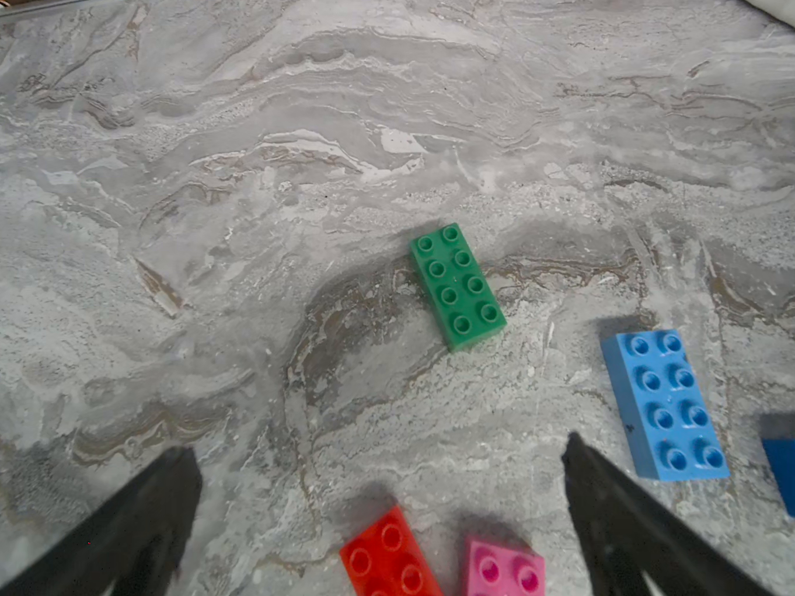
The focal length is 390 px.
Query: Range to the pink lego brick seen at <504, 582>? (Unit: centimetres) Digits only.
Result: 16.6
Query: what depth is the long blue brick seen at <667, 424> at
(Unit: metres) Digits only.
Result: 0.186
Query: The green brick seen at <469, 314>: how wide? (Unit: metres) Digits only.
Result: 0.032
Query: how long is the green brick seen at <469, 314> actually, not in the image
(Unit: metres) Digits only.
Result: 0.064
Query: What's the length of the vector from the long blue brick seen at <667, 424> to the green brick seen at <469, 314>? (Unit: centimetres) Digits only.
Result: 10.3
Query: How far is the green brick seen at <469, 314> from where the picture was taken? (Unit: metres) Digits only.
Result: 0.214
